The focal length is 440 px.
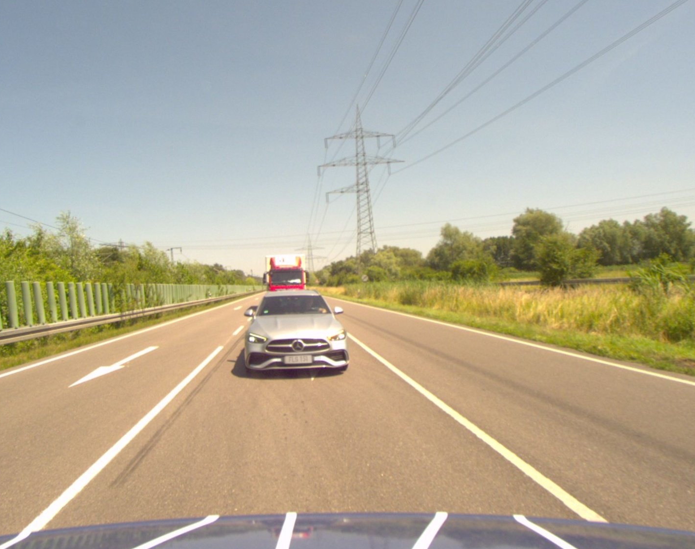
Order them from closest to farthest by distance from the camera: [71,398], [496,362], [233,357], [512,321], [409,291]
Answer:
1. [71,398]
2. [496,362]
3. [233,357]
4. [512,321]
5. [409,291]

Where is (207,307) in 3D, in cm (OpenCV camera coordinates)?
(-1134, 262, 3399)

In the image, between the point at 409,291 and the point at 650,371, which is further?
the point at 409,291

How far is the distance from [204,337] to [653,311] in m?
12.6

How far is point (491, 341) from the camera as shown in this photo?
40.9 feet

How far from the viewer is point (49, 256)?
57.9 ft

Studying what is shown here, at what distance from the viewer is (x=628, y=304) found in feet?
42.7

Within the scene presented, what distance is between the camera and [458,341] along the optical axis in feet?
41.1

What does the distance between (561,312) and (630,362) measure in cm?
666

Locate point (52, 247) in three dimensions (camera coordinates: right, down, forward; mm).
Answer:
(-14374, -1324, 19905)

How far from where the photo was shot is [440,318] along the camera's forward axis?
18.9 m

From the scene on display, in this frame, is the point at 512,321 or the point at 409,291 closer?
the point at 512,321

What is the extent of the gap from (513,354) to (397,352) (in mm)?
2526

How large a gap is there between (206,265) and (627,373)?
1942 inches

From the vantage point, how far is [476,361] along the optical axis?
952 cm

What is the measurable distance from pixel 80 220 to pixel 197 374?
15.9 metres

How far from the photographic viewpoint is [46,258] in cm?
1749

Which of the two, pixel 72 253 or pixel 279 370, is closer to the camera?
pixel 279 370

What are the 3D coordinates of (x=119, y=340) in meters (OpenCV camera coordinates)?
(-7.92, 2.24, 14.31)

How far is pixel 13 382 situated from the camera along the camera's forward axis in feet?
25.1

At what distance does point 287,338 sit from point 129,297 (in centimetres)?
1442

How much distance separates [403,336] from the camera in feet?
45.9

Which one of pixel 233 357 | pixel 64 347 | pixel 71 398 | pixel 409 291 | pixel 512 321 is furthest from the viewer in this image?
pixel 409 291
